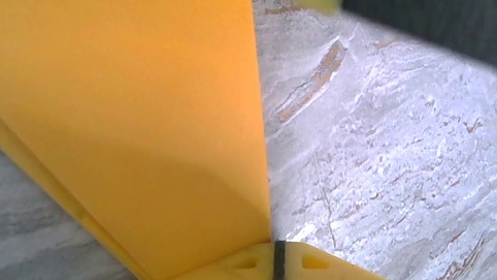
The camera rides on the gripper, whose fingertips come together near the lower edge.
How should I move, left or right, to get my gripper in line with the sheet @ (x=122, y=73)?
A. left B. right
A
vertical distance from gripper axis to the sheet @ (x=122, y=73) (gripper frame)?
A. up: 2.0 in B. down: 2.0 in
A
